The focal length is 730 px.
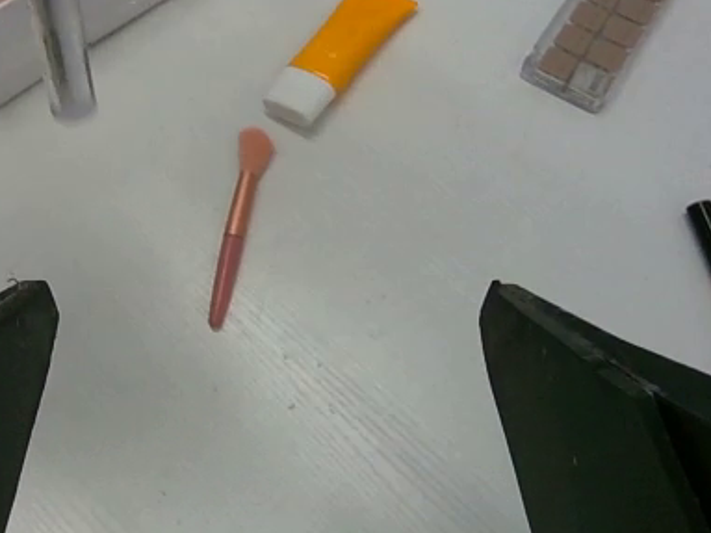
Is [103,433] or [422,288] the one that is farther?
[422,288]

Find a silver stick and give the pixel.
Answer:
(58, 13)

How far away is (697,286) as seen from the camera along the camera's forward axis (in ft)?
1.309

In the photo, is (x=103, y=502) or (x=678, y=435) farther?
(x=103, y=502)

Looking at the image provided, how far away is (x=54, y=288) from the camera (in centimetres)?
38.4

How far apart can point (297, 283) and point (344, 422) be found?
2.96 inches

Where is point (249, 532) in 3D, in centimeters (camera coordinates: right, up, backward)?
(-5.0, -12.2, -34.7)

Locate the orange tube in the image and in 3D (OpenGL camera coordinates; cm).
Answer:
(344,49), at (-0.6, 12.9, -42.6)

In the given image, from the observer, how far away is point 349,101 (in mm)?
432

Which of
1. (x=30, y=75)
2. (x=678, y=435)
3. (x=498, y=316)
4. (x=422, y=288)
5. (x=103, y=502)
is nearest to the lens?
(x=678, y=435)

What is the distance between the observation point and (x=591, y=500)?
10.7 cm

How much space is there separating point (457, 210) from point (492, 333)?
26.7 centimetres

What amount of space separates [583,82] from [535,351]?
0.344m

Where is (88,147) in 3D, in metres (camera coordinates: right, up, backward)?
(-0.158, 0.070, -0.415)

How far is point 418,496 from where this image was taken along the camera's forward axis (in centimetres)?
35.6

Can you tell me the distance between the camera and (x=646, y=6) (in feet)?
1.484

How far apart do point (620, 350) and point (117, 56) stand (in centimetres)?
40.6

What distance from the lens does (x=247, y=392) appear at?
1.211 feet

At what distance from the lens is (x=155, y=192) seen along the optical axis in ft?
1.333
